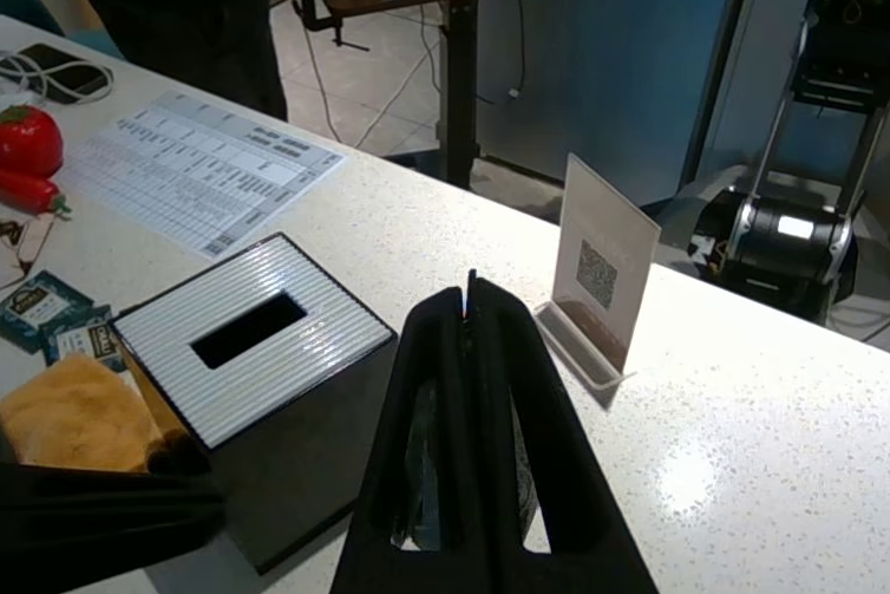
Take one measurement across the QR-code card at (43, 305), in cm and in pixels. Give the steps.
Actual span ~ 7.4 cm
Endpoints: (4, 337), (68, 286)
Span in pixels = sqrt((68 - 4)**2 + (337 - 286)**2) = 82 px
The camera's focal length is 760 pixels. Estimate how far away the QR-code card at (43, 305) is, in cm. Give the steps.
Distance = focal length * actual span / span in pixels = 760 * 7.4 / 82 = 68.6 cm
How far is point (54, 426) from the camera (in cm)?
59.2
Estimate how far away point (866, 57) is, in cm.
115.2
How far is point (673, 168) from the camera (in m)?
1.90
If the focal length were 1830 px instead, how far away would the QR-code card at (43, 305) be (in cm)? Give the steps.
Distance = focal length * actual span / span in pixels = 1830 * 7.4 / 82 = 165.1 cm
